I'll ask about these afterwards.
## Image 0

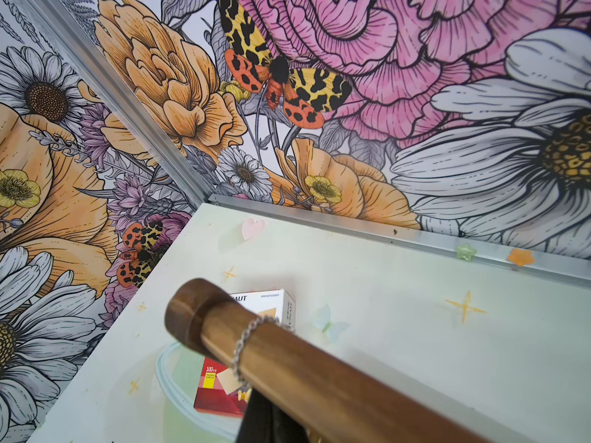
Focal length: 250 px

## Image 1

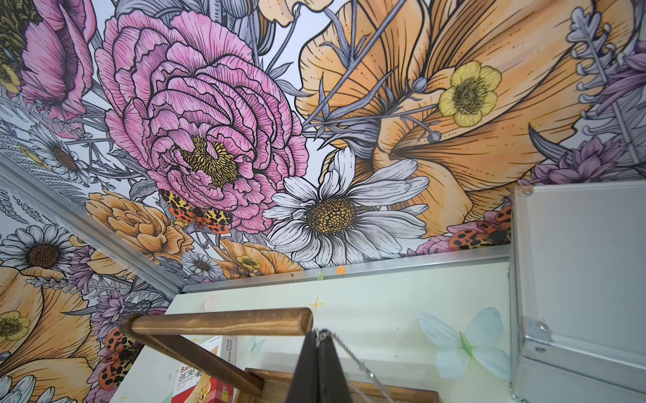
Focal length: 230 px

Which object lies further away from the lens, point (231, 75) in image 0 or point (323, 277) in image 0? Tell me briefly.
Point (323, 277) in image 0.
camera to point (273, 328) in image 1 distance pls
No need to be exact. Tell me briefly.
164 millimetres.
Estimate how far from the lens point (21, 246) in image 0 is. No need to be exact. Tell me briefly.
About 371 millimetres.
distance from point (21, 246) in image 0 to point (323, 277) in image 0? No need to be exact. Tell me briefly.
It comes to 503 millimetres.
